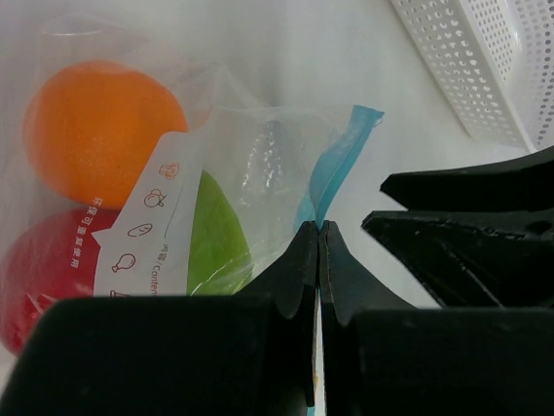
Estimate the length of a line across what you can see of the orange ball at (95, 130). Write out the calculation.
Physical size: about 8.0 cm
Opposite edges: (48, 186), (144, 74)
Size in pixels = sqrt((144 - 48)^2 + (186 - 74)^2) = 148 px
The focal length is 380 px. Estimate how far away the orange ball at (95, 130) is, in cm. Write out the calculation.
Distance from the camera = focal length * physical size / size in pixels = 380 * 8.0 / 148 = 20.5 cm
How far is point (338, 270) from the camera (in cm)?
9.4
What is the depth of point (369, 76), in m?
0.37
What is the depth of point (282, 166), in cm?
30.1
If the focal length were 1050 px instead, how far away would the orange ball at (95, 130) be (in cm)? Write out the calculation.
Distance from the camera = focal length * physical size / size in pixels = 1050 * 8.0 / 148 = 56.8 cm
